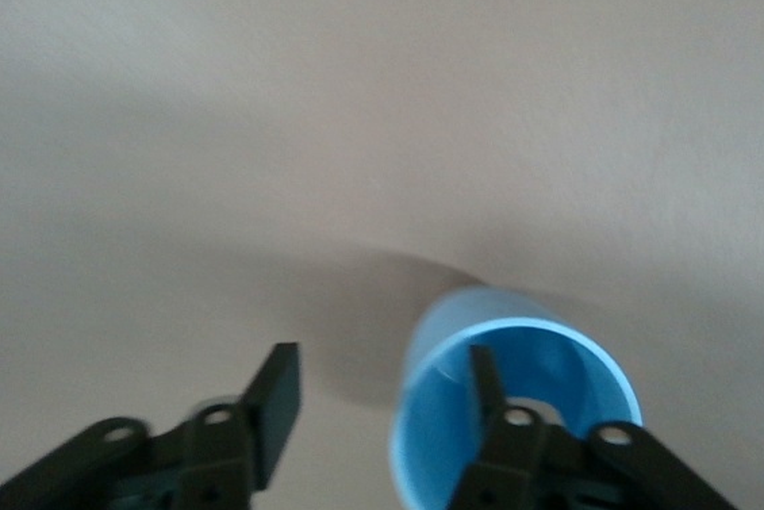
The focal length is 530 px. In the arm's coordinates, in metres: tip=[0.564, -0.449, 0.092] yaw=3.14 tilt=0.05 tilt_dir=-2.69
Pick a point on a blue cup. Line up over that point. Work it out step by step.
Blue cup: at (552, 364)
Spot straight below the gripper: (384, 313)
Offset right in the image ≈ 0.070 m
Offset up in the image ≈ -0.014 m
Image right, in the arm's axes = (cos(yaw), sin(yaw)) = (cos(3.14), sin(3.14)) = (-1.000, 0.002)
Image up, in the arm's axes = (-sin(yaw), cos(yaw)) = (-0.002, -1.000)
Move = offset right × image right + offset up × image up = 0.070 × (-1.000, 0.002) + (-0.014) × (-0.002, -1.000) = (-0.070, 0.014) m
Target = tip + move = (0.564, -0.449) + (-0.070, 0.014) = (0.494, -0.435) m
Distance to move = √((-0.070)² + 0.014²) = 0.071 m
Lined up before moving (within 0.02 m)? 0.071 ≥ 0.02, so no
